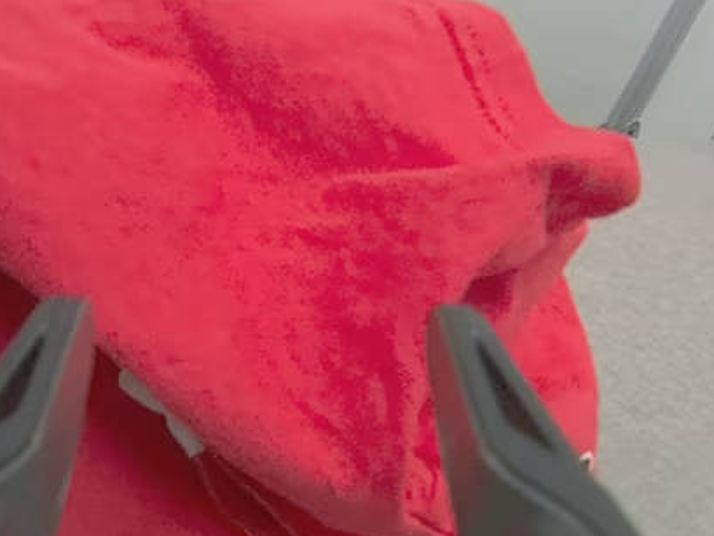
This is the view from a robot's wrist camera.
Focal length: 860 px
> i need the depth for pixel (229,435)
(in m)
0.124 meters.
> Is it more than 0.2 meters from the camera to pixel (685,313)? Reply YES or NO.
YES.
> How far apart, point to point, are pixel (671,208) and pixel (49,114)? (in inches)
15.8 inches.
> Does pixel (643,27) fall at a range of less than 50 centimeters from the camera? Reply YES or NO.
NO.
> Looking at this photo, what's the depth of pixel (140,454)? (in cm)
14.7 centimeters.
